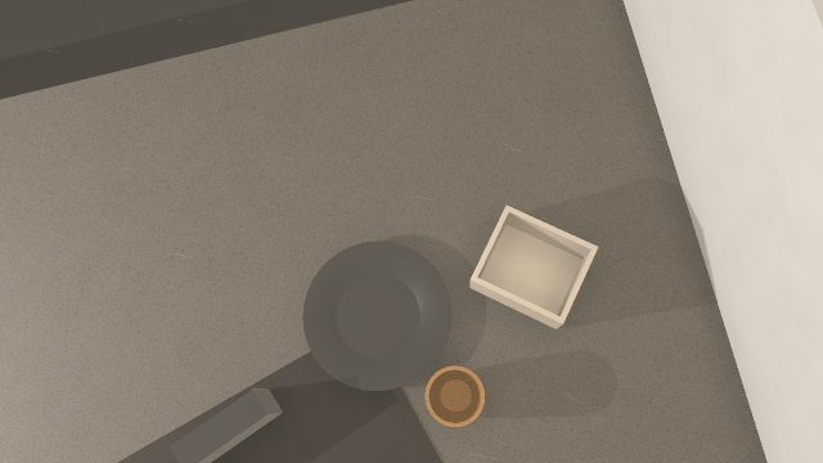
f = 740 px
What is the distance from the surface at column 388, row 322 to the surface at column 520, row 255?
184 millimetres.
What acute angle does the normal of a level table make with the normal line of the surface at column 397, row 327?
0 degrees.
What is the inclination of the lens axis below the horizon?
77 degrees.
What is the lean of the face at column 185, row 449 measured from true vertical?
90 degrees.
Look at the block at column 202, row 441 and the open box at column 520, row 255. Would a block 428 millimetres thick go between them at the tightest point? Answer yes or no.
No.
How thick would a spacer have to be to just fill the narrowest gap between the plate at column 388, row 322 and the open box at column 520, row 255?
28 millimetres.
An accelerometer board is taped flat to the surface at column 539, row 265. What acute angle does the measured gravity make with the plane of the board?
90 degrees.
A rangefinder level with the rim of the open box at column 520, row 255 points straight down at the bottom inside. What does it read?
67 millimetres.
